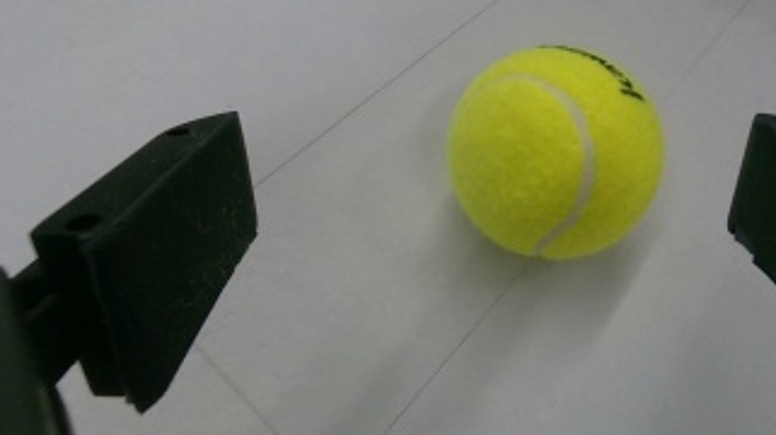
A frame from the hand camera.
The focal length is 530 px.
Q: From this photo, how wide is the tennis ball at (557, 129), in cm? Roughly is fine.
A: My estimate is 6 centimetres.
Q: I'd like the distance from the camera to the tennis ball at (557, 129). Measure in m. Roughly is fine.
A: 0.14 metres.
